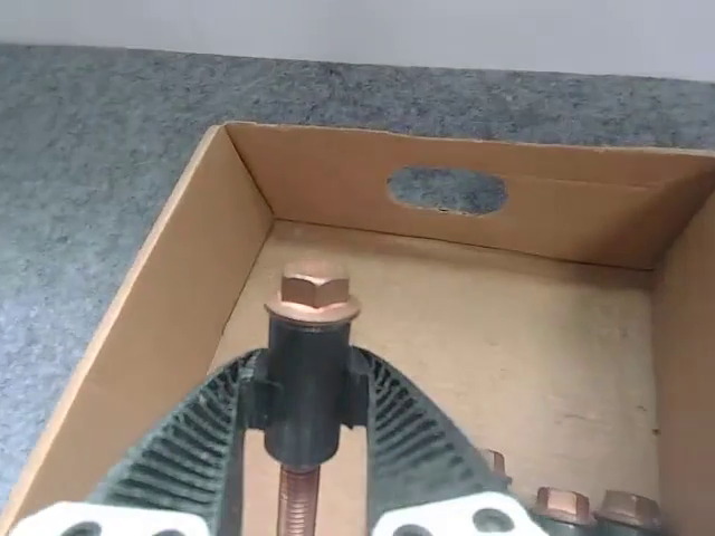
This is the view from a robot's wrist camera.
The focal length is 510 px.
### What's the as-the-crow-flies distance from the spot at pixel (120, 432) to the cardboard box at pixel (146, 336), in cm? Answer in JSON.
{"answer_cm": 3.5}

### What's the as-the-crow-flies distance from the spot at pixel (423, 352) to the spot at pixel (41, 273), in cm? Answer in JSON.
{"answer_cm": 23.0}

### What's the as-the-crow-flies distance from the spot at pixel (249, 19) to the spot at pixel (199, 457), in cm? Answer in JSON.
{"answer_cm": 30.8}

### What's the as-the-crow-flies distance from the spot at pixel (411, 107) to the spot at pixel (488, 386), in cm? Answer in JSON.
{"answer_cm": 17.0}

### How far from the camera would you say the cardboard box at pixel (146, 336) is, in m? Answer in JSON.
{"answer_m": 0.195}

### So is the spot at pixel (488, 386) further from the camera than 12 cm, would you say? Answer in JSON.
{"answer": true}

